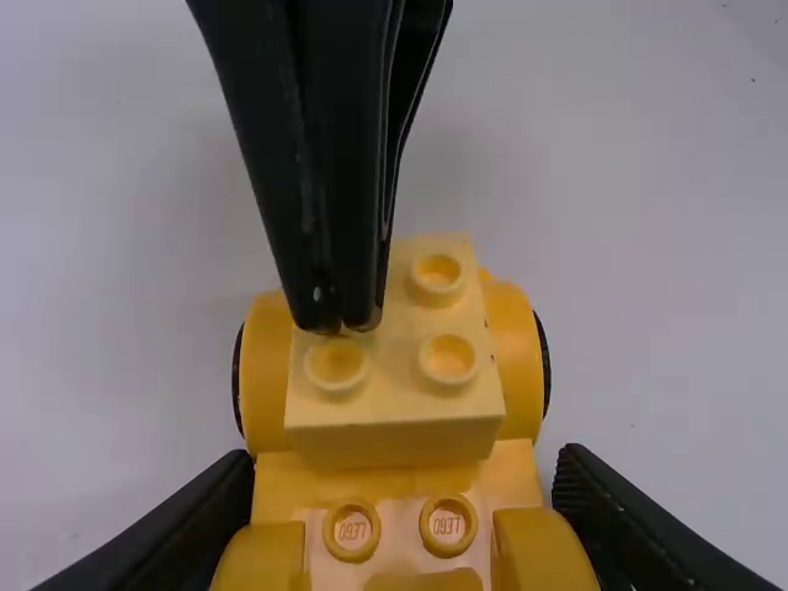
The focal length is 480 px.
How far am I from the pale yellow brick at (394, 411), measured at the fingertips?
around 0.033 m
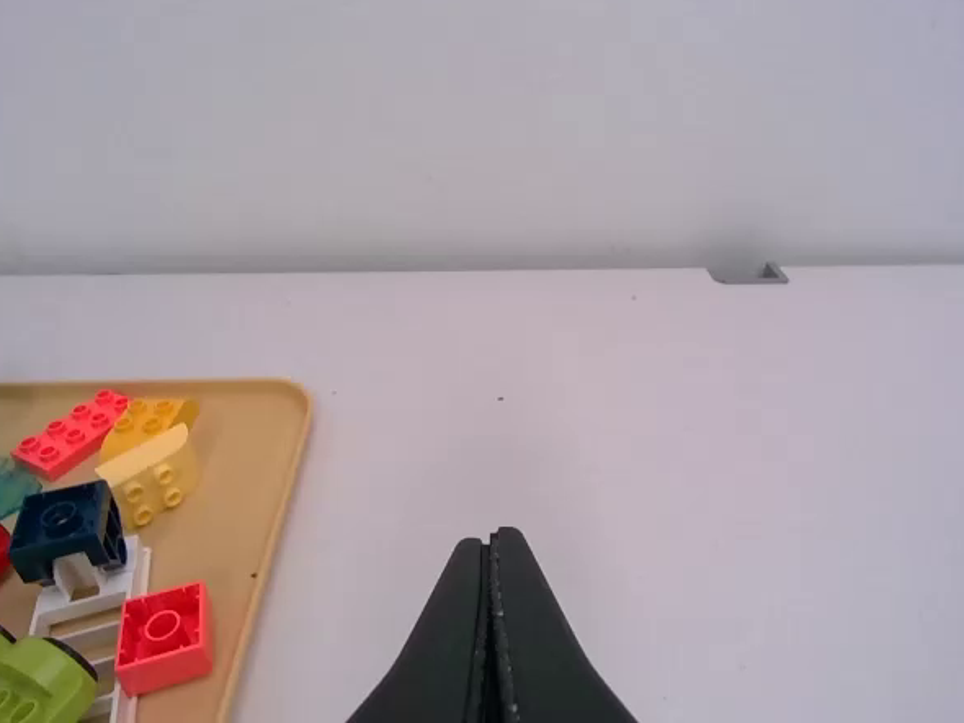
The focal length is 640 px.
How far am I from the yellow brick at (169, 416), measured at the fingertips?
around 0.331 m
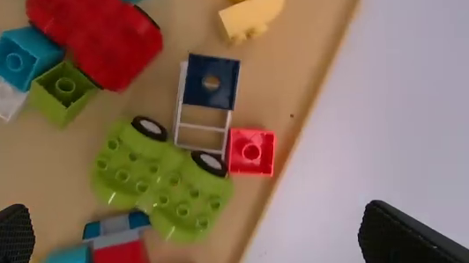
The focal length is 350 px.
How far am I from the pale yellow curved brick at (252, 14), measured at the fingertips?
around 0.175 m
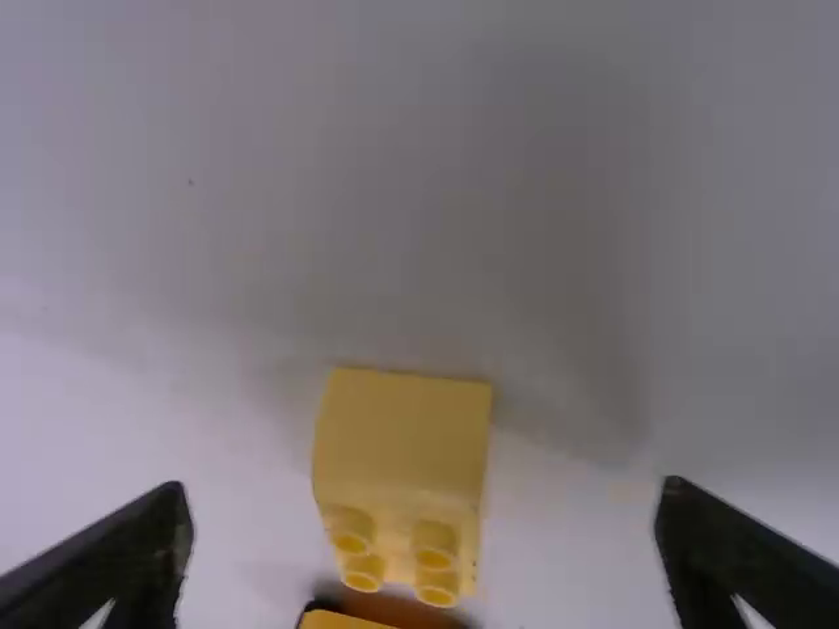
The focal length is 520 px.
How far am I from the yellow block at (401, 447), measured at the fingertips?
around 0.014 m
